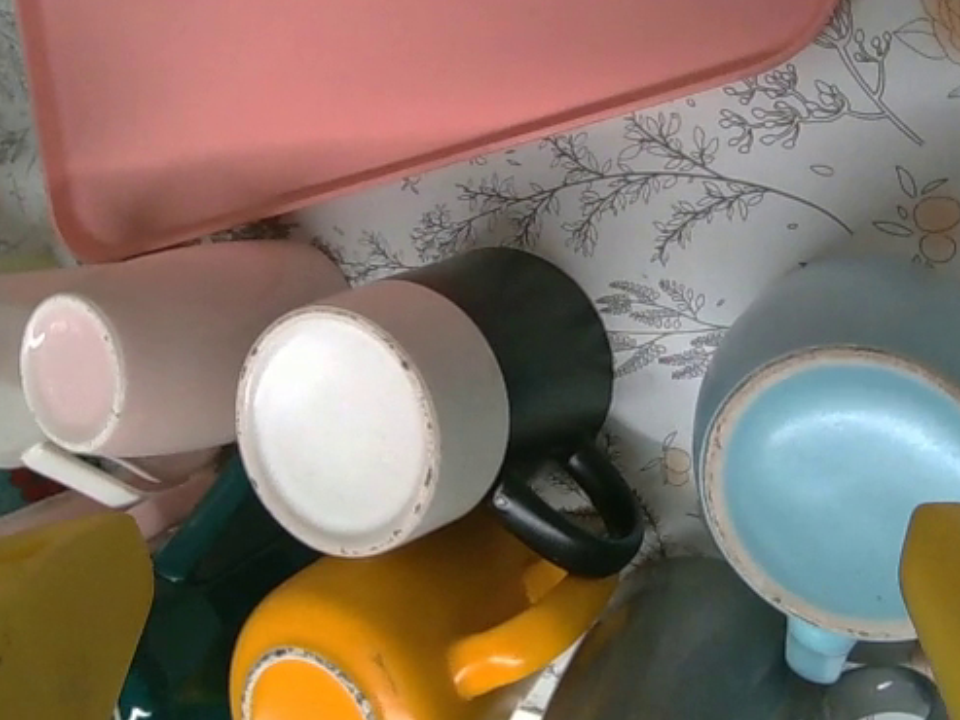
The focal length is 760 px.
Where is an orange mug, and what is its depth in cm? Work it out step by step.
Pixel: (435, 629)
Endpoints: (250, 616), (596, 616)
Size in the image = 596 - 250 = 346 px
Physical size ~ 10.3 cm
Distance from the camera = focal length * physical size / size in the image = 760 * 10.3 / 346 = 22.6 cm
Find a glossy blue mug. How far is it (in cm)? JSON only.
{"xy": [867, 396], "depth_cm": 14.0}
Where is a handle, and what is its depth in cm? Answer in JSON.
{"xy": [585, 555], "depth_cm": 21.8}
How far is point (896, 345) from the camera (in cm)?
14.3
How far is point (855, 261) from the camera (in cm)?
21.8
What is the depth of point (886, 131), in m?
0.230
